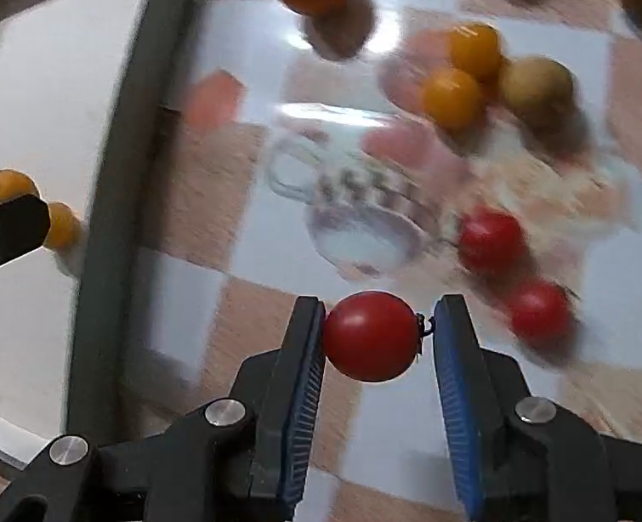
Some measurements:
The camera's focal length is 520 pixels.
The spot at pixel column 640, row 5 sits 0.157 meters from the camera.
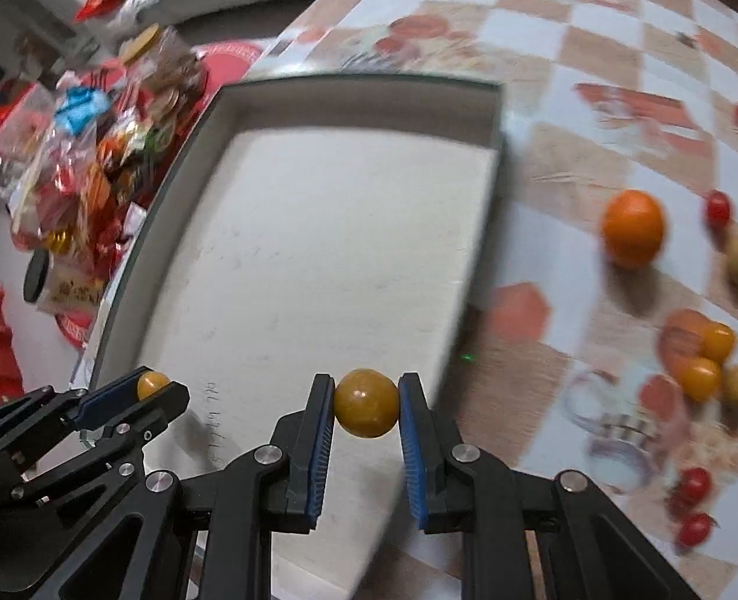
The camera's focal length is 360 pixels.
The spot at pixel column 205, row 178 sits 0.247 meters from the camera.
